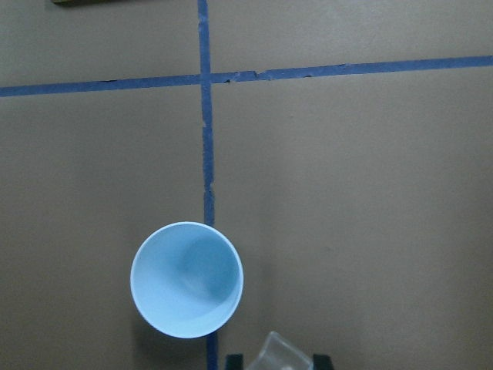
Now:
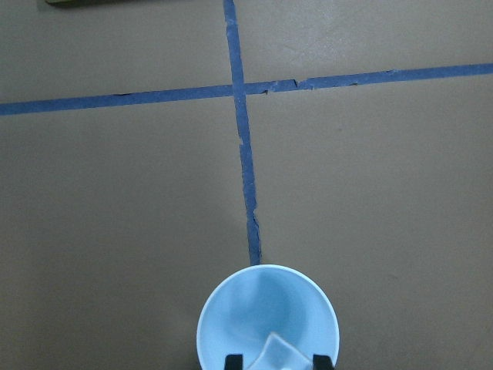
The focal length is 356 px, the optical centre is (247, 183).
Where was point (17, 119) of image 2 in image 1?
[24, 100]
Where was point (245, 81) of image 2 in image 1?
[211, 71]
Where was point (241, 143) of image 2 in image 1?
[204, 126]
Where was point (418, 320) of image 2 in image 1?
[348, 288]
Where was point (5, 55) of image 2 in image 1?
[17, 47]
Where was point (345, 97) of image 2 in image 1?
[299, 87]
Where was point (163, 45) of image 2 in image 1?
[144, 39]
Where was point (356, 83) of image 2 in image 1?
[310, 75]
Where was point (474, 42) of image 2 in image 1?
[426, 38]
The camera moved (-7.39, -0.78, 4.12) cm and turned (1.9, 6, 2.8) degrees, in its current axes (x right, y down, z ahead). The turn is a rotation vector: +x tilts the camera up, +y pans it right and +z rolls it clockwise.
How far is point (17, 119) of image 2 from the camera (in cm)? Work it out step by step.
In image 1: (24, 100)
Lens distortion: small
Without the rotation = (24, 100) rotated by (-1.9, -6, -2.8) degrees = (-34, 119)
Disparity in x = -34 - 17 = -51 px
Pixels from centre = -34 - 247 = -281 px
Depth = (focal length * move right - pixels from centre * move ahead) / disparity = (356 * (-7.39) - (-281) * 4.12) / (-51) = (-2630.84 - (-1157.72)) / (-51) = -1473.12 / (-51) = 28.9 cm
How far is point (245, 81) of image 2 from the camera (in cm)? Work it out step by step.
In image 1: (211, 71)
Lens distortion: small
Without the rotation = (211, 71) rotated by (-1.9, -6, -2.8) degrees = (168, 85)
Disparity in x = 168 - 245 = -77 px
Pixels from centre = 168 - 247 = -79 px
Depth = (focal length * move right - pixels from centre * move ahead) / disparity = (356 * (-7.39) - (-79) * 4.12) / (-77) = (-2630.84 - (-325.48)) / (-77) = -2305.36 / (-77) = 29.9 cm
